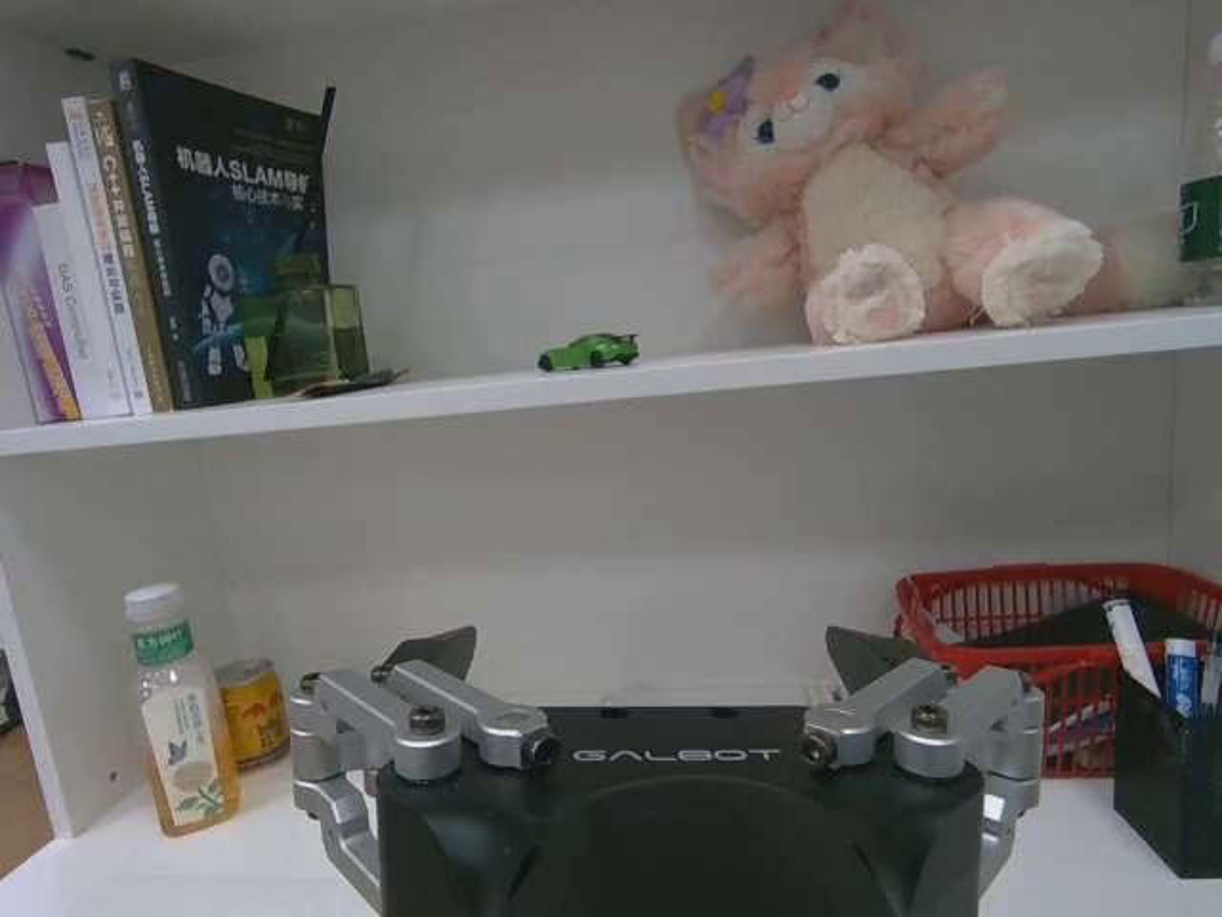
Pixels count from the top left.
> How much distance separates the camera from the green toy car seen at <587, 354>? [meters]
0.543 m
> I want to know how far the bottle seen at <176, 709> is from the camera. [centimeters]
59.7 cm
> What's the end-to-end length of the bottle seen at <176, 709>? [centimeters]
20.4 cm
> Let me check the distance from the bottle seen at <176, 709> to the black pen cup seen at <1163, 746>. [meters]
0.710 m
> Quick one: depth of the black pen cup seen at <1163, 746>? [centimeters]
47.0 cm
